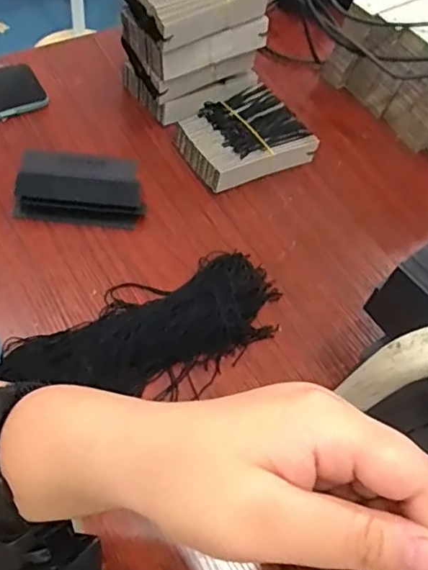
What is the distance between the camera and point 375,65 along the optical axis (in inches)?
26.49

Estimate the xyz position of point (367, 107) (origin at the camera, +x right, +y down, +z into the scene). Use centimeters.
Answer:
(19.0, -22.3, 71.7)

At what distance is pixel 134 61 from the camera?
63.2cm

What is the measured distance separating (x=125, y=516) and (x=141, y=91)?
47.8 cm

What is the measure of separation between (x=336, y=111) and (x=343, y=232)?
0.644ft

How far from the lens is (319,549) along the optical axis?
0.582 ft

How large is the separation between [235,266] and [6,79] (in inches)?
14.32

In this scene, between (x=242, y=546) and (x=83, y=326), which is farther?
(x=83, y=326)

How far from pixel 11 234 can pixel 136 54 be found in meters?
0.240

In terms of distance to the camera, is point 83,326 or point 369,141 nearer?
point 83,326

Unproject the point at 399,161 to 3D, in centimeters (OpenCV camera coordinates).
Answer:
(21.7, -14.7, 67.8)

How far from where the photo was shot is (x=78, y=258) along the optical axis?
535 millimetres

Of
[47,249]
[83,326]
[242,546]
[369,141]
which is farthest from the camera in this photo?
[369,141]

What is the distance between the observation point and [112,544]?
1.306ft

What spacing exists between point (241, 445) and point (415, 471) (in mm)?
56

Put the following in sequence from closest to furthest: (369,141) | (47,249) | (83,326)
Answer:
(83,326)
(47,249)
(369,141)

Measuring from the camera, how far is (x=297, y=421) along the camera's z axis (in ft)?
0.630

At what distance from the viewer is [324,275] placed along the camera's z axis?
57.0 cm

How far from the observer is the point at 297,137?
61.9 cm

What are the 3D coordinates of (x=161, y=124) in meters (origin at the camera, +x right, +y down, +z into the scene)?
(-0.065, -0.190, 0.651)

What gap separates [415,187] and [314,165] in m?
0.120

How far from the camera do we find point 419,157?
682 mm
